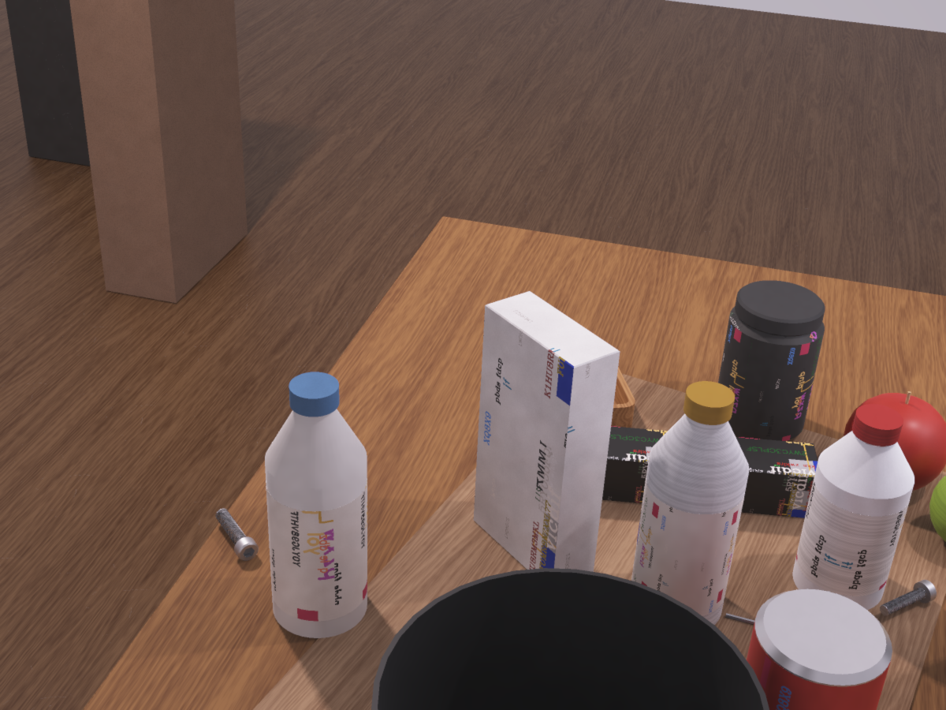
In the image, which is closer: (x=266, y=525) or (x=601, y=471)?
(x=601, y=471)

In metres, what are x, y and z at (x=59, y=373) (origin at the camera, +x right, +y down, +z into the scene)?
(-0.833, 0.037, 2.514)

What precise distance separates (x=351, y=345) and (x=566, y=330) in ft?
1.221

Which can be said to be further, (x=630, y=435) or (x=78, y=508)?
(x=78, y=508)

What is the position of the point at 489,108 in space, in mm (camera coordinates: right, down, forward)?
(53, -775, 3925)

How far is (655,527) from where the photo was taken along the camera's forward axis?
802mm

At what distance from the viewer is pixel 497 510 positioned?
89.3 cm

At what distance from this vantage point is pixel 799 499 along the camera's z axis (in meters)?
0.937

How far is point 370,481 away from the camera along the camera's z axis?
965 millimetres

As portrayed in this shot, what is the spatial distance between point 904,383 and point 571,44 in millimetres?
3595

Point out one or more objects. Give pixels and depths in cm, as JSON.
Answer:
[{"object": "jar", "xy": [772, 358], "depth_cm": 97.8}]

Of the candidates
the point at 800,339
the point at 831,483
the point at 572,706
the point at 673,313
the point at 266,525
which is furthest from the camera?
the point at 673,313

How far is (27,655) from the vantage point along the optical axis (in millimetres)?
1854

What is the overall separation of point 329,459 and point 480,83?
350.8 centimetres

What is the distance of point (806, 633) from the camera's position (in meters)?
0.682

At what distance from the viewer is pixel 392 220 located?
3193 millimetres

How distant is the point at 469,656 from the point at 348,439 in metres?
0.150

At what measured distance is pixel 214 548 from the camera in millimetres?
890
